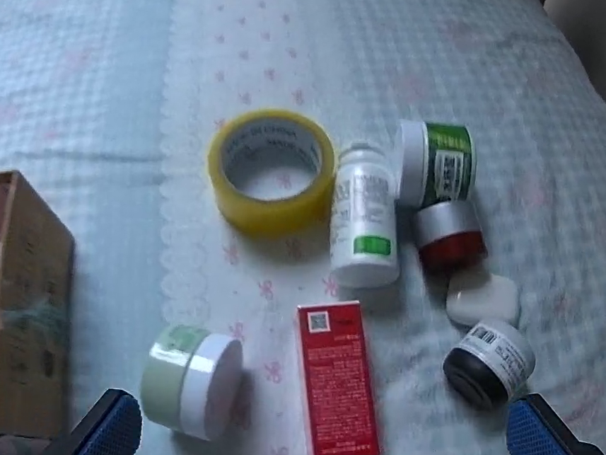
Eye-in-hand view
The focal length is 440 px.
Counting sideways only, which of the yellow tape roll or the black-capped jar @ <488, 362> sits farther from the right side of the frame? the yellow tape roll
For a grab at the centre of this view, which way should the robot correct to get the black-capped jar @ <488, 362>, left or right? right
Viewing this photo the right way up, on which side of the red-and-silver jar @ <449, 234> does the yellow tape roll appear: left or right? left
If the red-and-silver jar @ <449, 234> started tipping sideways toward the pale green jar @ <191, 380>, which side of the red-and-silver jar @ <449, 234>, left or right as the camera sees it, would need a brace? left
